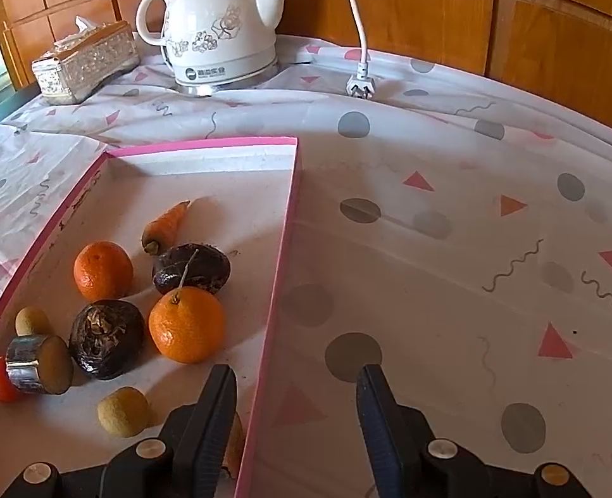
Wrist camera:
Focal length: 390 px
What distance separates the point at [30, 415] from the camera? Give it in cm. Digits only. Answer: 17.3
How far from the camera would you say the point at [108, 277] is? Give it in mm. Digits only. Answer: 214
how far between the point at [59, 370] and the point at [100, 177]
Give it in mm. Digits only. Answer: 202
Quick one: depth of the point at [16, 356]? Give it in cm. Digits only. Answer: 16.5
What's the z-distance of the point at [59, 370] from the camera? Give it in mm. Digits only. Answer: 177
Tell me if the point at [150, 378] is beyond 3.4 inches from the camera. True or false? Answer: True.
